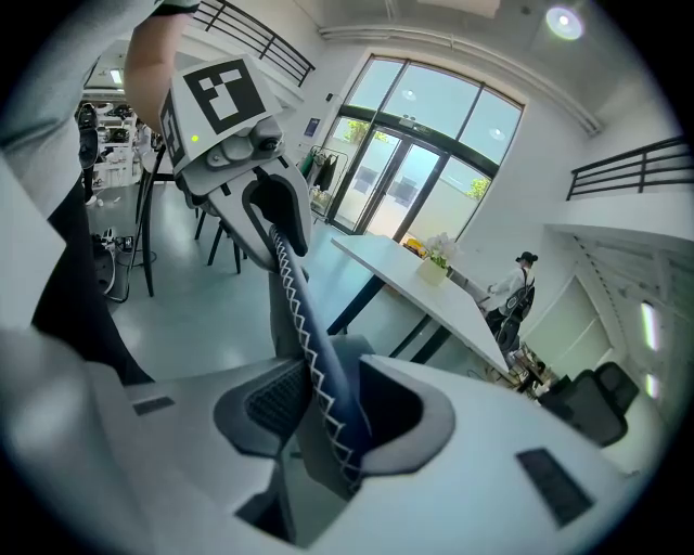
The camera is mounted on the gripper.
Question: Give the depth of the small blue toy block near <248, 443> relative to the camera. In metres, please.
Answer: I can't spot any small blue toy block.

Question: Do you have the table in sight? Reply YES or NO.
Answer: YES

